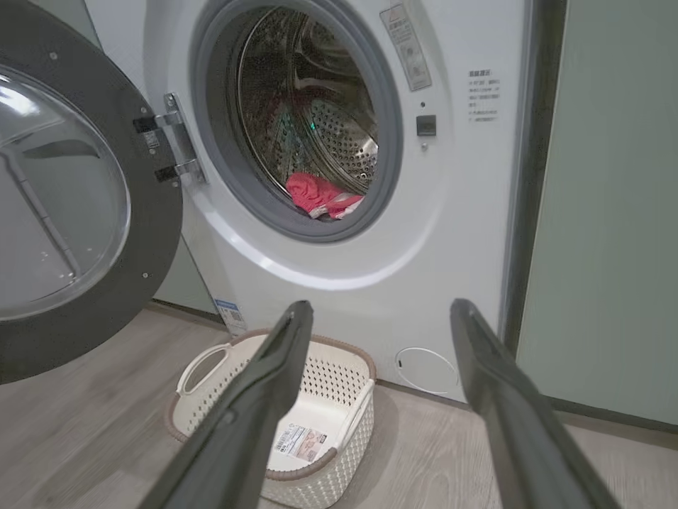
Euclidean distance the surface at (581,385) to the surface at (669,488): 206 millimeters
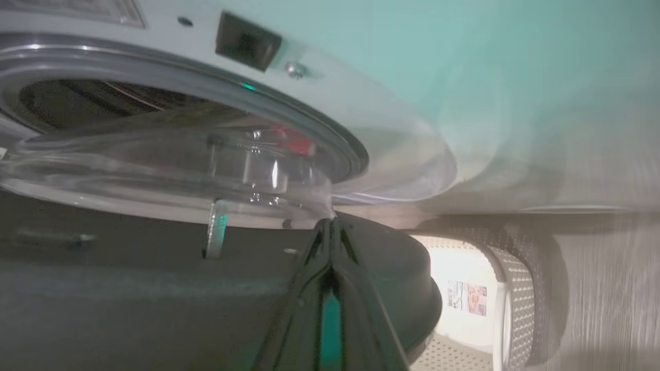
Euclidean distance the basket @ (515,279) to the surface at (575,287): 146 millimeters
